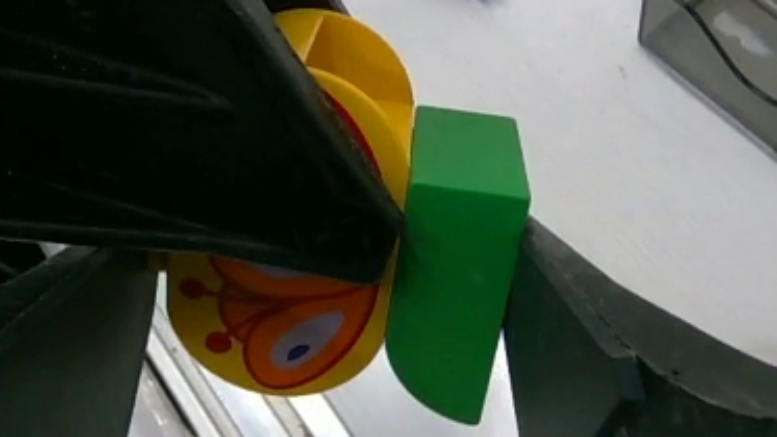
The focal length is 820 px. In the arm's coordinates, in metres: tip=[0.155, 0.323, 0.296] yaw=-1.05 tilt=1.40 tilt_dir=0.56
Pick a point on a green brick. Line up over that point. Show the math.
Green brick: at (467, 207)
Going straight down, the gripper lands at: (325, 232)
Offset right in the image ≈ 0.027 m
Offset up in the image ≈ -0.005 m, ignoring height (the point only appears above the landing spot because of the viewpoint)
Image right, in the arm's axes = (cos(yaw), sin(yaw)) = (cos(-1.05), sin(-1.05)) = (0.498, -0.867)
Image up, in the arm's axes = (-sin(yaw), cos(yaw)) = (0.867, 0.498)
Move = offset right × image right + offset up × image up = 0.027 × (0.498, -0.867) + (-0.005) × (0.867, 0.498) = (0.009, -0.026) m
New position = tip + move = (0.155, 0.323) + (0.009, -0.026) = (0.164, 0.297) m
Distance to move = √(0.009² + (-0.026)²) = 0.028 m
Lined up before the move (within 0.02 m)? 0.028 ≥ 0.02, so no
